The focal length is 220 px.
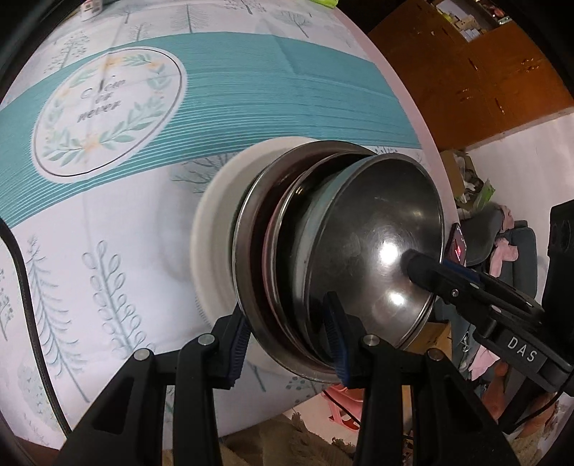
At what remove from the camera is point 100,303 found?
0.126 meters

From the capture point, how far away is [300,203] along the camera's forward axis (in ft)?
0.327

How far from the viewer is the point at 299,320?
90mm

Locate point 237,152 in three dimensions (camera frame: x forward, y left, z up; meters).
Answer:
(0.190, 0.044, 0.084)

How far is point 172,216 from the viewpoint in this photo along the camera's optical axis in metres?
0.161

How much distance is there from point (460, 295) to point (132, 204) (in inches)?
9.34

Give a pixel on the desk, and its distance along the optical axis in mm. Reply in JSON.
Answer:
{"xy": [118, 232], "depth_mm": 140}

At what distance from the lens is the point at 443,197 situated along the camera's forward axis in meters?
0.346

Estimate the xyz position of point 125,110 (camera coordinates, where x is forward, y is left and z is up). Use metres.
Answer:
(0.145, 0.158, 0.131)

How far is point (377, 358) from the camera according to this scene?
0.207 ft

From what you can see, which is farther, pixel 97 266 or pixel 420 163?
pixel 420 163

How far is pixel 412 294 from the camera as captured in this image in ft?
0.431

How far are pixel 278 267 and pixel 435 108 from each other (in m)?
1.868

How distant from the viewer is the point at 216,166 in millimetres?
180

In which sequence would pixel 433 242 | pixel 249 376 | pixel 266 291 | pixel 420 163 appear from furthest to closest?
pixel 420 163, pixel 249 376, pixel 433 242, pixel 266 291

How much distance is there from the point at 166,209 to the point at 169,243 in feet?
0.090

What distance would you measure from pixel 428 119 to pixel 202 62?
1767 mm
